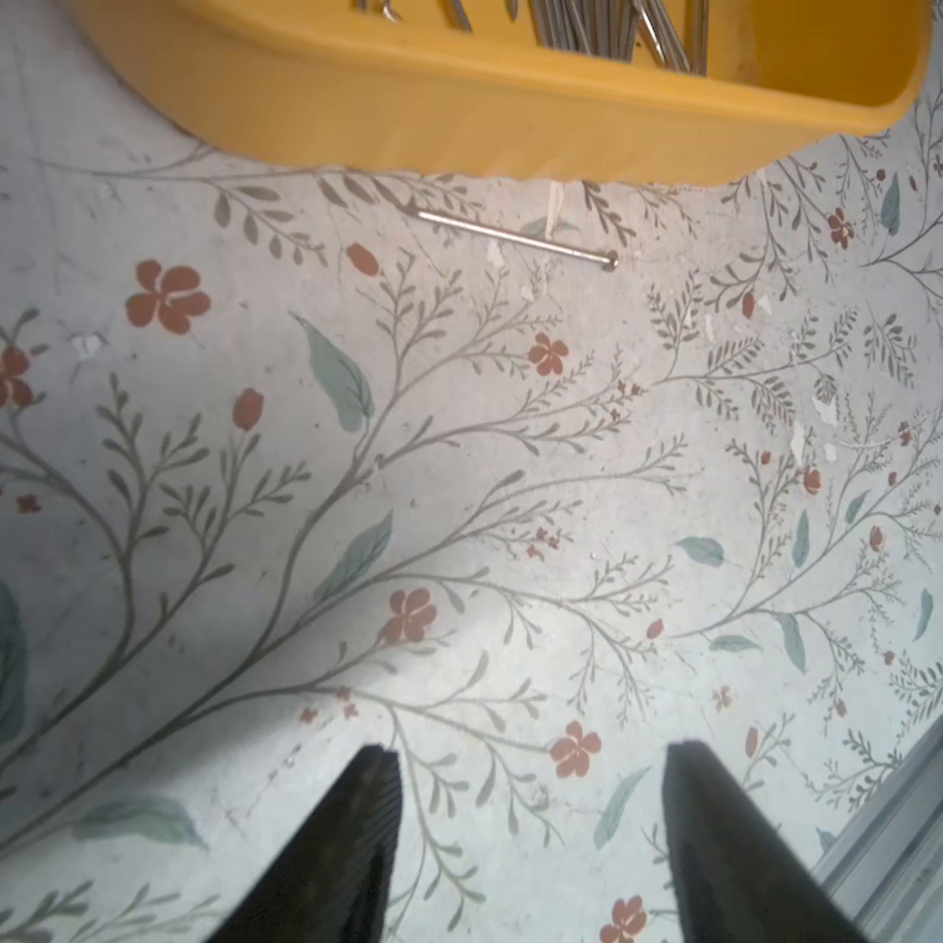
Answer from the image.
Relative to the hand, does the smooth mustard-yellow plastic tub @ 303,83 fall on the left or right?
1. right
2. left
2
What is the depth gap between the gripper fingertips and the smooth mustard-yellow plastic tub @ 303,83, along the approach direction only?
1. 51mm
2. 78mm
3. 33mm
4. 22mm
1
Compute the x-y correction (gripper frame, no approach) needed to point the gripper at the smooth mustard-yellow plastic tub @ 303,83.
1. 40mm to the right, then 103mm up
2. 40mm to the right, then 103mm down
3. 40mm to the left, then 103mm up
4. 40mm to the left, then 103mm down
3
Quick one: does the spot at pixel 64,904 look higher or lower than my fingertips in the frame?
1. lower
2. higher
1
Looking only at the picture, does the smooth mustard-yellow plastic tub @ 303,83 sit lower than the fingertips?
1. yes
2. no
2
